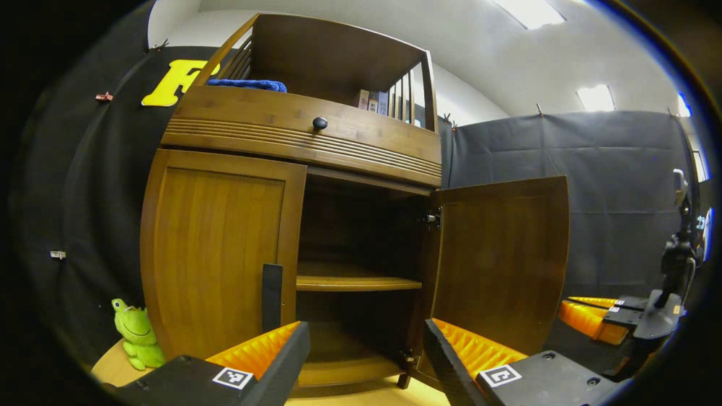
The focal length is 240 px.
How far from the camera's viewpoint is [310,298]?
0.762 meters

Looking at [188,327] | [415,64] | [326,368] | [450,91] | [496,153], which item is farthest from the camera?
[450,91]

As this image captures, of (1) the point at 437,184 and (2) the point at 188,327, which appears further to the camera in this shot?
(1) the point at 437,184

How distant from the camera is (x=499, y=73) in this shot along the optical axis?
183.9 centimetres

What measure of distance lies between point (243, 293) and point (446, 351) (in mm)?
351

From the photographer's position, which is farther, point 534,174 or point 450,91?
point 450,91

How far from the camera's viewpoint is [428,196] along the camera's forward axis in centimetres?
50.7

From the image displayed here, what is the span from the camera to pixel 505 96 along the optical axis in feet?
7.132

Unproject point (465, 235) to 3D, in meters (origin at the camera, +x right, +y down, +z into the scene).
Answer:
(0.202, 0.069, 0.408)

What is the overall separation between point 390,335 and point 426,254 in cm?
31.1

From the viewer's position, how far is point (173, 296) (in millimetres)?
268

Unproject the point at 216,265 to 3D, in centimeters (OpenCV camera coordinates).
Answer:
(-24.1, 11.3, 31.5)

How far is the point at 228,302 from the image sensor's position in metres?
0.312

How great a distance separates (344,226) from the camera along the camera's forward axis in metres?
0.784

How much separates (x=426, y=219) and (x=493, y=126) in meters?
1.168

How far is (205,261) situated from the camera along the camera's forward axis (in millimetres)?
308

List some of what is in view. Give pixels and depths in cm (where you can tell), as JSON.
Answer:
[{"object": "shoe cabinet", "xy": [306, 134], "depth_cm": 39.7}, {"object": "green plush frog", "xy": [137, 331]}]

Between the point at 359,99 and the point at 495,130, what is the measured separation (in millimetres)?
968
